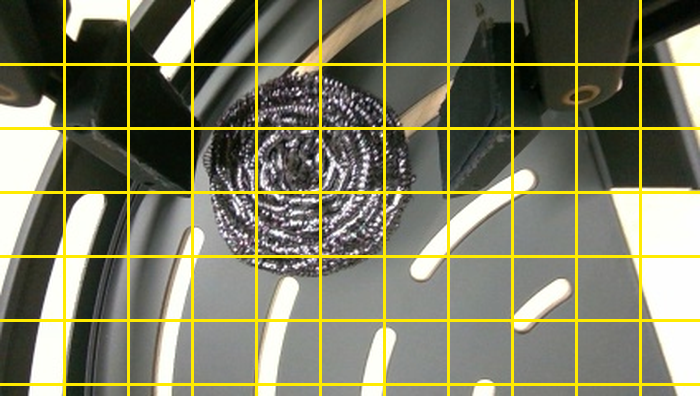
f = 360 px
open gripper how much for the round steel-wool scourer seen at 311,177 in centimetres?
5.5 centimeters

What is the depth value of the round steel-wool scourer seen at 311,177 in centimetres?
9.2 centimeters

